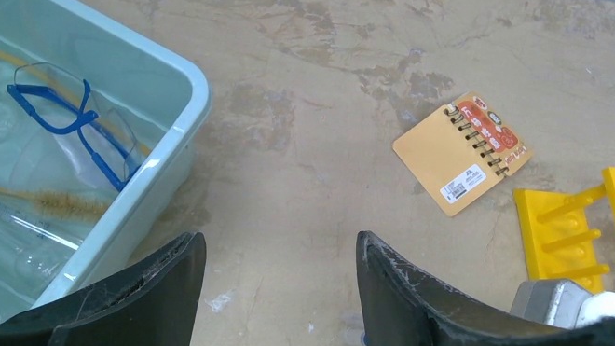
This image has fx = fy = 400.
Q: Give the along-axis distance from the fingertip plane to the tan spiral notebook at (463, 150). Use millimeters.
A: 237 mm
Q: Is the tan spiral notebook at (463, 150) right of the gripper or left of it?
A: Right
